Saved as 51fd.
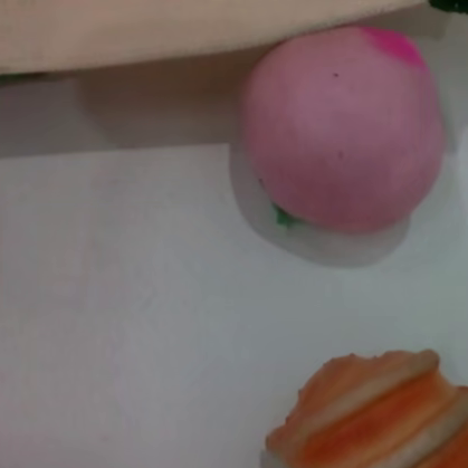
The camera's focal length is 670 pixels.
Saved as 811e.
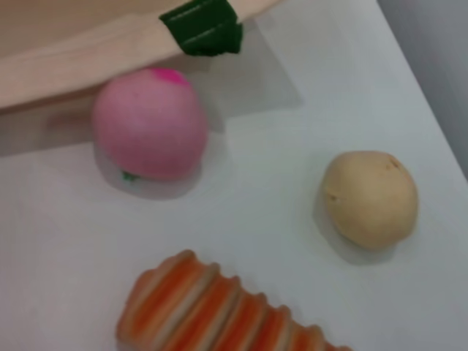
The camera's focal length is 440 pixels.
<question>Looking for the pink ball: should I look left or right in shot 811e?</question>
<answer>Left.</answer>
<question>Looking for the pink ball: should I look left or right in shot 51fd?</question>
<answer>Right.</answer>
